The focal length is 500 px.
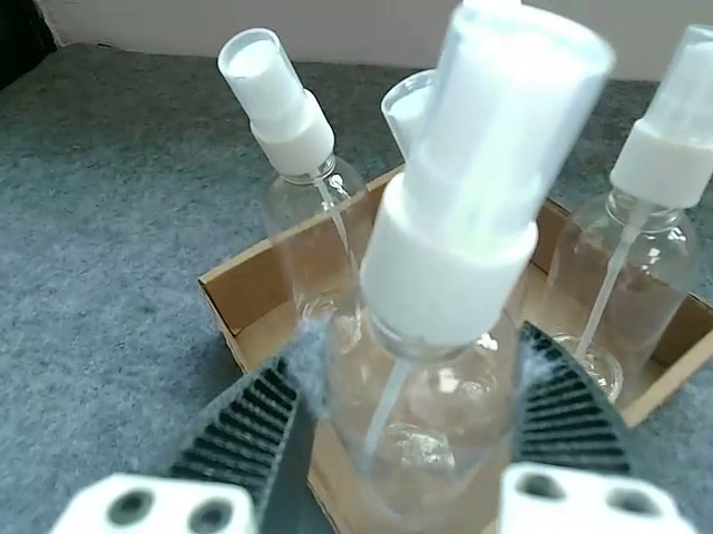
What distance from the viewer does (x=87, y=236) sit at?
12.25 inches

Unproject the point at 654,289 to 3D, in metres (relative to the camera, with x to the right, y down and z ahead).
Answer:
(0.092, 0.008, 0.156)

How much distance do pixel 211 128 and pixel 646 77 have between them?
1.008ft

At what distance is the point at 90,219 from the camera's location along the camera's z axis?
0.32 metres

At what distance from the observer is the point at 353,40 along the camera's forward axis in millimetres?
388

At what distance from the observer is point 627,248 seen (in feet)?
0.50

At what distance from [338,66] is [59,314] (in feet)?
0.89

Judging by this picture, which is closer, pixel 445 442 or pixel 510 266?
pixel 510 266

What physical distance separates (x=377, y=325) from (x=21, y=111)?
451 mm

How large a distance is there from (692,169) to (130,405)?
23.7 cm

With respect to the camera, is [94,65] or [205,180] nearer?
[205,180]

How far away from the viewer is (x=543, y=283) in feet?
0.82

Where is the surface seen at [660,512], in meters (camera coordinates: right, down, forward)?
(0.040, 0.033, 0.066)

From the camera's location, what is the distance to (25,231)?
320mm

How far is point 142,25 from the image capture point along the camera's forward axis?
435 mm

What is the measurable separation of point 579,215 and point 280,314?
15.1cm

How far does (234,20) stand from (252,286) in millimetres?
266

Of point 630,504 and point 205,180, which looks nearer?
point 630,504

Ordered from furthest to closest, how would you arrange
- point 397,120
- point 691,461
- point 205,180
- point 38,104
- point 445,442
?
point 38,104, point 205,180, point 691,461, point 397,120, point 445,442

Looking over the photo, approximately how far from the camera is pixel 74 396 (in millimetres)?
241

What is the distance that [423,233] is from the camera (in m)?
0.07

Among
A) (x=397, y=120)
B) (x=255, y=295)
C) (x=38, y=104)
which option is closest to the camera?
(x=397, y=120)

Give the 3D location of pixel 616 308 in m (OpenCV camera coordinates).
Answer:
(0.087, 0.015, 0.168)
